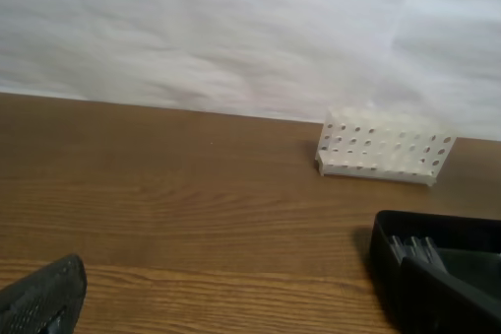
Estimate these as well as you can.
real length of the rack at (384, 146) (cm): 19.0
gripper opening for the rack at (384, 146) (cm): 10.2
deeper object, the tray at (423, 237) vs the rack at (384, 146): rack
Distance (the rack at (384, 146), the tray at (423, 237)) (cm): 14.9
